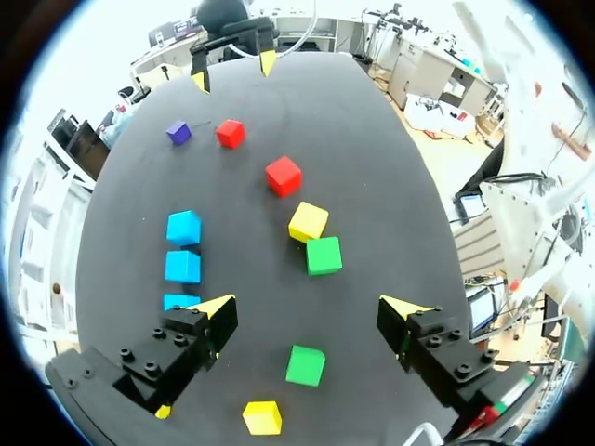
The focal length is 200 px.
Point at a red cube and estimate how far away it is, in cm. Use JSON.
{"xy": [284, 174], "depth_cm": 20.9}
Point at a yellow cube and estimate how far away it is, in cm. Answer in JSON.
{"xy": [309, 220], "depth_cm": 18.9}
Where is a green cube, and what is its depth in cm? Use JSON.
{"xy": [307, 361], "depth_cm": 14.1}
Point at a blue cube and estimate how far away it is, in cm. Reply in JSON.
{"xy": [182, 264], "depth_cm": 16.8}
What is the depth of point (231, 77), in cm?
36.1
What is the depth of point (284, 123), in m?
0.284
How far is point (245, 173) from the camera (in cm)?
24.5
